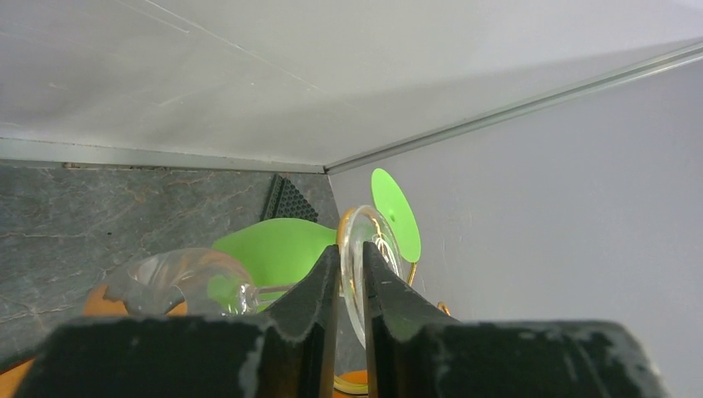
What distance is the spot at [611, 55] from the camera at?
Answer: Roughly 61.9 cm.
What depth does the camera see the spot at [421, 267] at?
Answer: Roughly 93.6 cm.
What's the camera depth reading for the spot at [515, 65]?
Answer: Roughly 52.7 cm.
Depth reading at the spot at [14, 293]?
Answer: Roughly 31.3 cm.
